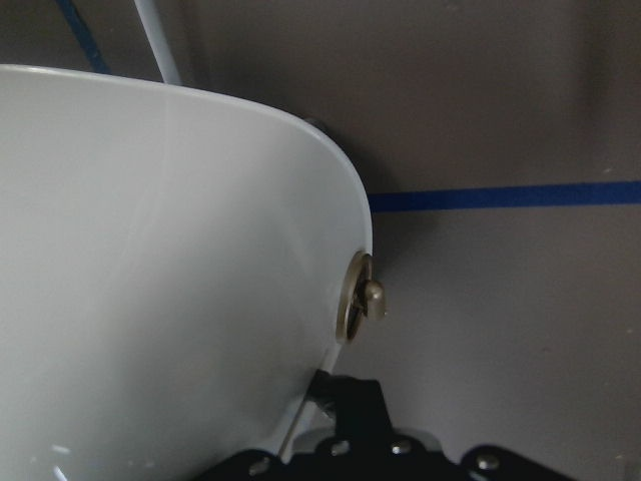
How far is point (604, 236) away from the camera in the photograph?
0.619 feet

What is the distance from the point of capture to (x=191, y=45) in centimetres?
19.7

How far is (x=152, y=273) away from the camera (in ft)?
0.460

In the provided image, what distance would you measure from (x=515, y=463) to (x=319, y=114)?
14.7cm

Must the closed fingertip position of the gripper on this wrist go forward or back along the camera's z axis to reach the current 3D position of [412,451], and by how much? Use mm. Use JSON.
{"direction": "back", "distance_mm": 49}

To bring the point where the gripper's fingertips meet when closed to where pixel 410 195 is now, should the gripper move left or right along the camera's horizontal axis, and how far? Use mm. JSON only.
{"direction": "right", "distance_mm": 27}

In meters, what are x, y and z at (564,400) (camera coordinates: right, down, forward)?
(0.133, 0.091, 0.258)

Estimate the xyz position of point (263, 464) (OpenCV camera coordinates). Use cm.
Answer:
(-1.4, 5.1, 10.4)

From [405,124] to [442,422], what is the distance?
218mm

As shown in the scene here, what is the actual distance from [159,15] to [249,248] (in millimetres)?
111

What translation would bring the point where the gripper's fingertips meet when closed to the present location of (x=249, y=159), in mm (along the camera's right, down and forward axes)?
(-38, -88, 6)

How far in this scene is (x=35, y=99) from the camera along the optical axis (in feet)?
0.573

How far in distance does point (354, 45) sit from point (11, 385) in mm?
153

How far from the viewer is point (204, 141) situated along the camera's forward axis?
16.7 centimetres

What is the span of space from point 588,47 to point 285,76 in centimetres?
11.0

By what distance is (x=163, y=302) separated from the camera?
135mm

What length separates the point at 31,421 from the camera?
113 mm

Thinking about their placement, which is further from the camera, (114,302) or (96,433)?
(114,302)

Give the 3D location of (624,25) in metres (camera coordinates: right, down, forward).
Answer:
(0.092, -0.065, 0.141)

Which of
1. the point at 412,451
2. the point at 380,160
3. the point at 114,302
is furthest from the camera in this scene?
the point at 380,160

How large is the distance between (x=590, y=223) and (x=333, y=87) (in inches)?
4.65

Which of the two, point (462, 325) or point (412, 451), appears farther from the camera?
point (462, 325)

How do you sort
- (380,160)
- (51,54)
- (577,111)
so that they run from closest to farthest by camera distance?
(577,111) < (380,160) < (51,54)

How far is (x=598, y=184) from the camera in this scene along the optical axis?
17.6cm

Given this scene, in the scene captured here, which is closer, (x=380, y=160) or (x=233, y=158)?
(x=233, y=158)

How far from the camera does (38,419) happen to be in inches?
4.46

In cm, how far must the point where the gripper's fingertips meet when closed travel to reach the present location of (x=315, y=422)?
1.5
